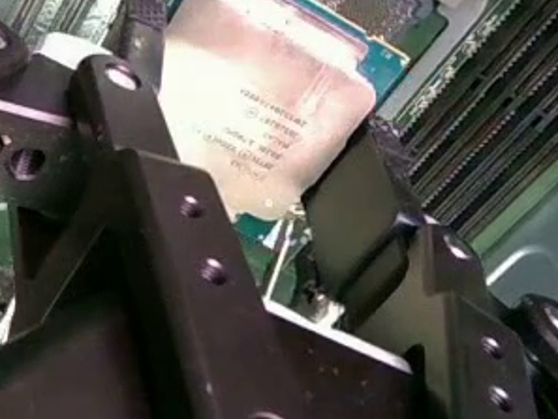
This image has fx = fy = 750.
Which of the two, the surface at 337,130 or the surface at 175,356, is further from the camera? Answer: surface at 337,130
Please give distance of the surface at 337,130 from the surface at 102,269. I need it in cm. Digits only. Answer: 7.3
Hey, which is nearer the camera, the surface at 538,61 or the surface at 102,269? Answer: surface at 102,269
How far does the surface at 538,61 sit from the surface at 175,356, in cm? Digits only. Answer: 14.9
